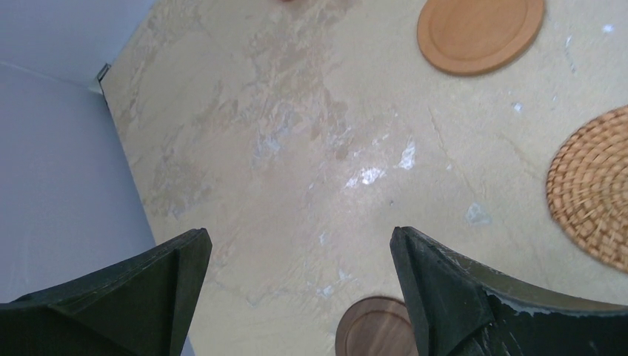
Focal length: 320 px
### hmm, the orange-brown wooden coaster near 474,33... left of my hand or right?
Right

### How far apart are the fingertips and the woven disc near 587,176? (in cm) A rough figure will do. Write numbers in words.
Twenty centimetres

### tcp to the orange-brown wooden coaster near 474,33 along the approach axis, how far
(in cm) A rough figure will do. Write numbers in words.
Seventeen centimetres

